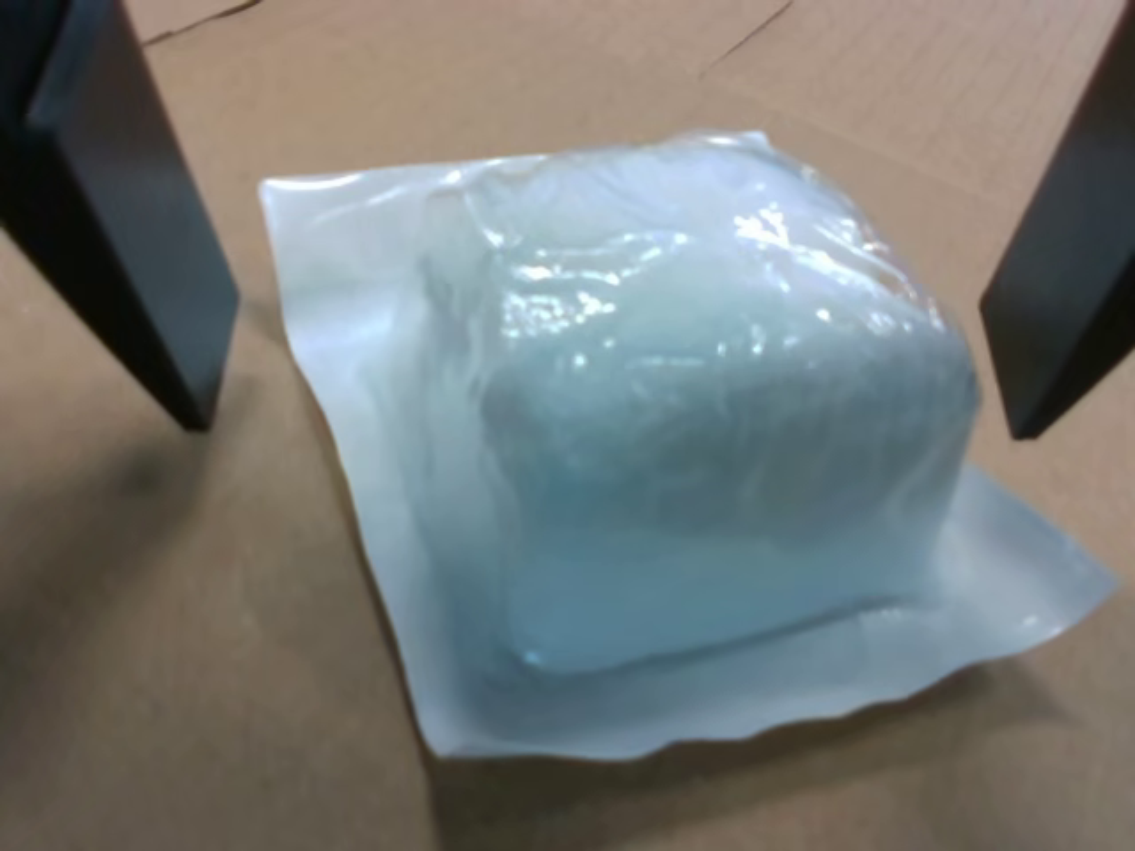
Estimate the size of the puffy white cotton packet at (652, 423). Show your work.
Physical size ≈ 6.4 cm
Opposite edges: (353, 494), (967, 349)
Size in pixels = √((967 − 353)² + (494 − 349)²) = 631 px
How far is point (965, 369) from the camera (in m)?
0.102
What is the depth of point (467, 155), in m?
0.175
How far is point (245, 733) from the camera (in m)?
0.098
